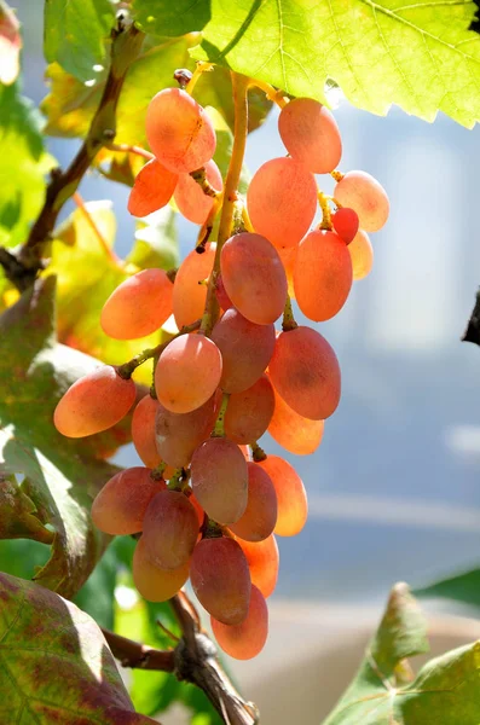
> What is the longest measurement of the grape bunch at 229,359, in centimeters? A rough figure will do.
16 centimeters
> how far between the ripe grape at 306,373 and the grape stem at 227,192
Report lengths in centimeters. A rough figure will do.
6 centimeters
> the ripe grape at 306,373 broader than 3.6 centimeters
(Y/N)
N
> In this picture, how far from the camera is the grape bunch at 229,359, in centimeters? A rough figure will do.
35 centimeters
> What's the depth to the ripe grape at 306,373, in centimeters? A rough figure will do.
36 centimeters
